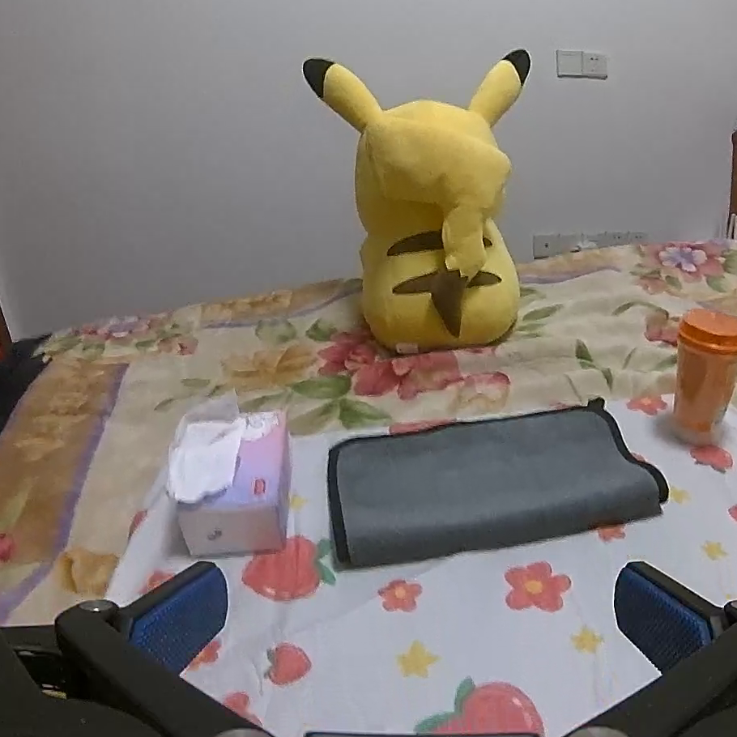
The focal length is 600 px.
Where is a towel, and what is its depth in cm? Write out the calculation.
Pixel: (491, 487)
Endpoints: (328, 509), (641, 459)
Apparent span = sqrt((641 - 328)**2 + (509 - 459)**2) = 317 px
Actual span ~ 30.8 cm
Depth = focal length * actual span / apparent span = 600 * 30.8 / 317 = 58.3 cm
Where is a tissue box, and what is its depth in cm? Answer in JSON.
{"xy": [235, 487], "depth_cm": 50.1}
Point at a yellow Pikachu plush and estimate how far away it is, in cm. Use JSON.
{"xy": [436, 223], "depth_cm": 80.5}
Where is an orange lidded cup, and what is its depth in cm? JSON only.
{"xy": [709, 373], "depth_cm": 57.3}
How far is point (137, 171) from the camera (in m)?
1.550
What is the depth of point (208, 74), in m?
1.441
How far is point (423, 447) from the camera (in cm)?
62.8
